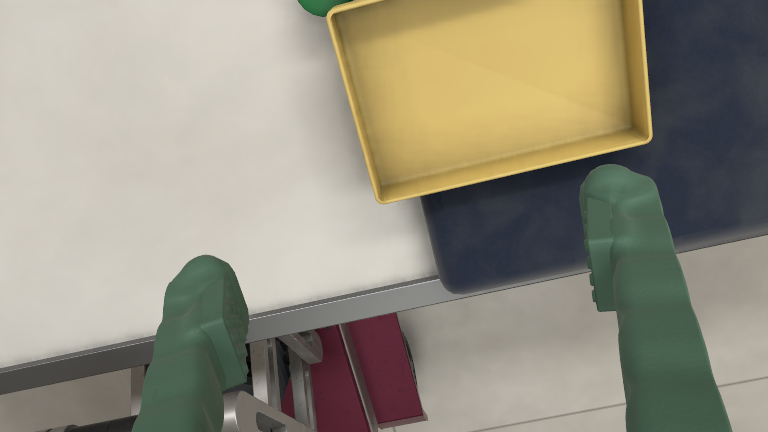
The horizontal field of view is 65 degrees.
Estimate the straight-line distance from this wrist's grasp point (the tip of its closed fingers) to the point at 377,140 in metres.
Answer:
0.293

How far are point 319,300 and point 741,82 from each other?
1.248 ft

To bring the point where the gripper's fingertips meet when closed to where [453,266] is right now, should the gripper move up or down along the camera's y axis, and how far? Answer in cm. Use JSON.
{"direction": "down", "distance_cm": 3.1}

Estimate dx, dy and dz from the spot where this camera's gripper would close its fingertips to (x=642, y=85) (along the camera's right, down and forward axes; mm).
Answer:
(170, -99, 241)

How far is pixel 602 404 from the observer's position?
147.1cm

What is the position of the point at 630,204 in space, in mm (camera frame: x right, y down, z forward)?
(58, -3, 144)

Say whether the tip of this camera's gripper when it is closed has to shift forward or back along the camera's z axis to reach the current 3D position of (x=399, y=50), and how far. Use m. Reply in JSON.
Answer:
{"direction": "forward", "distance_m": 0.259}

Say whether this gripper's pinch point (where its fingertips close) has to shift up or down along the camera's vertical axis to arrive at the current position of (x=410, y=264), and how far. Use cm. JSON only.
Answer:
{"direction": "down", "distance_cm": 3.3}

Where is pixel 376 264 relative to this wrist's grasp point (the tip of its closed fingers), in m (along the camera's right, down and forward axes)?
(-0.013, 0.033, 0.366)

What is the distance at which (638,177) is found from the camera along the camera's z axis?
0.151 meters

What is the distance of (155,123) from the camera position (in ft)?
1.644

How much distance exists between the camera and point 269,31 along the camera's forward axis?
0.474 metres

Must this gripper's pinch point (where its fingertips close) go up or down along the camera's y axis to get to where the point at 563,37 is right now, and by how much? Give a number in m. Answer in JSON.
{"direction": "up", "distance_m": 0.136}

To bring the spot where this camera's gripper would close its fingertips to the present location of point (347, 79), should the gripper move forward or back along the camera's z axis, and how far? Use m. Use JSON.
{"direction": "forward", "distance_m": 0.238}

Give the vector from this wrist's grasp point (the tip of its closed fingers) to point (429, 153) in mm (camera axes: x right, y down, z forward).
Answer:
(28, -57, 289)

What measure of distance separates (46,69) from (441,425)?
1.267 metres

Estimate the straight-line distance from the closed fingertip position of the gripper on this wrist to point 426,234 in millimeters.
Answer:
357

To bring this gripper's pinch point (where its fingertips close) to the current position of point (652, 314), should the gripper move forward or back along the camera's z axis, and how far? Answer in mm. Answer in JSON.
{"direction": "back", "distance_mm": 72}

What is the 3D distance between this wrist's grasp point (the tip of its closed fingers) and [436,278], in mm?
367

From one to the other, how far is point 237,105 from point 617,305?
0.429m
